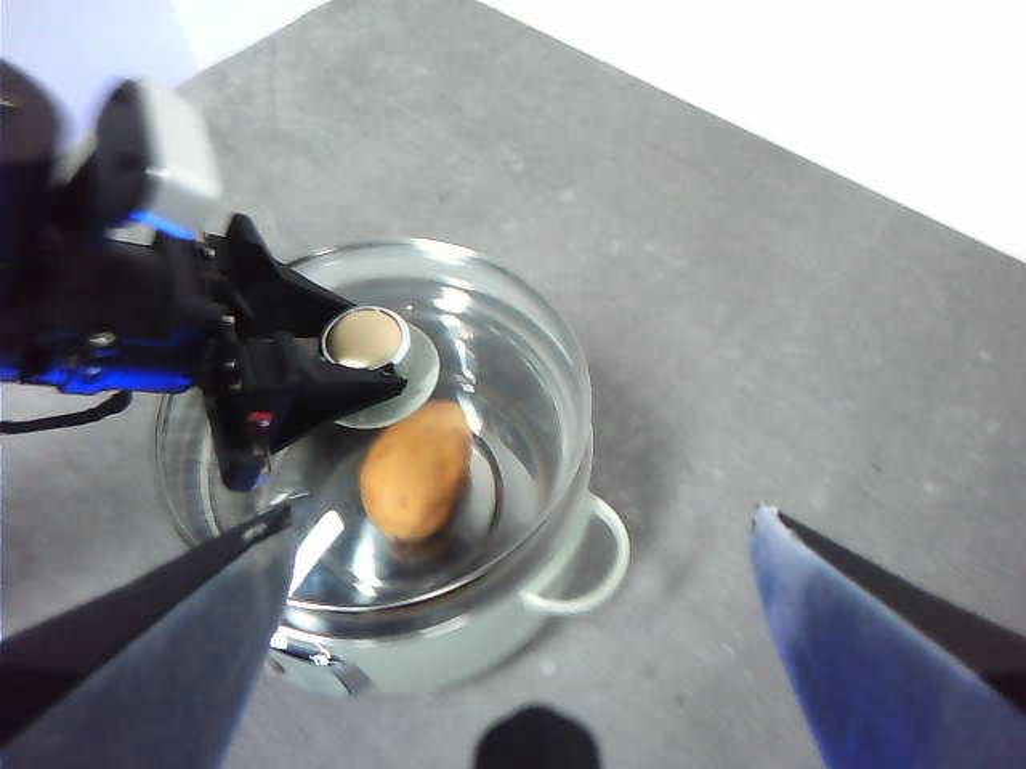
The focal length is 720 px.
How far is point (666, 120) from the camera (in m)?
0.77
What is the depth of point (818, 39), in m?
0.66
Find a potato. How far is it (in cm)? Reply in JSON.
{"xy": [419, 460], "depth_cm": 44.0}
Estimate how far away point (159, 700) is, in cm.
6.1
